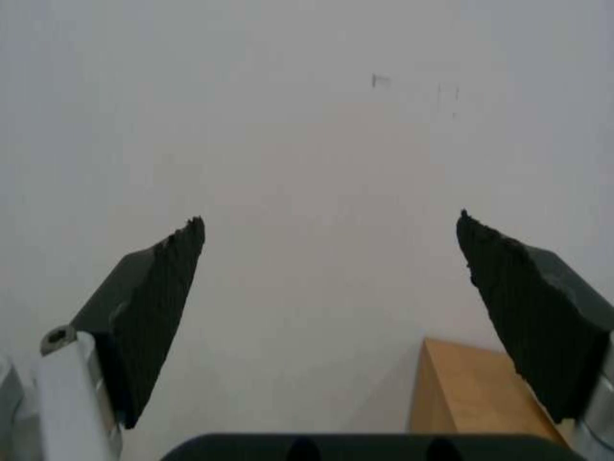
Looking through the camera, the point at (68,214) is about 52.0cm away.
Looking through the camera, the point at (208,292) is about 51.1cm away.
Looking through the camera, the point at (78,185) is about 50.8cm away.
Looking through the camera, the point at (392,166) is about 43.8cm away.
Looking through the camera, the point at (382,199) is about 44.8cm away.
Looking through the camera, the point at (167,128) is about 47.2cm away.
